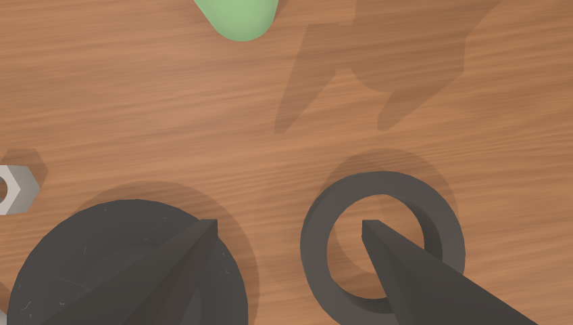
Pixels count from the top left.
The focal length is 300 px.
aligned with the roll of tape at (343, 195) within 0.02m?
No.

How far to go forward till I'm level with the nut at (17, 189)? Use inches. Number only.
2.3

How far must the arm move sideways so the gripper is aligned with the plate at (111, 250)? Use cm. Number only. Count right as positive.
-12.2

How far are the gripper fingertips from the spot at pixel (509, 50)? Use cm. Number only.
22.7

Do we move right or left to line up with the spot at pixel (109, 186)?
left

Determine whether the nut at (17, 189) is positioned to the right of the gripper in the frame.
No.

